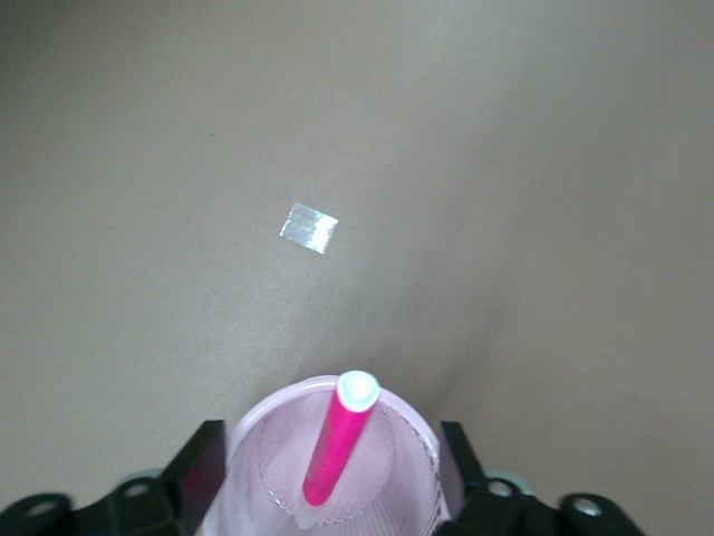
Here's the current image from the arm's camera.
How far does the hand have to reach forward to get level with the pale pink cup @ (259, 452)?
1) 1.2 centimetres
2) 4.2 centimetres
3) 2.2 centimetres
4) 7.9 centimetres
2) 4.2 centimetres

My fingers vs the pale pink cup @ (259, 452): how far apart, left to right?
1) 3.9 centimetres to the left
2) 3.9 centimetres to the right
1) 3.9 centimetres to the left

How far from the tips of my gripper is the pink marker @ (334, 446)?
1.7 centimetres

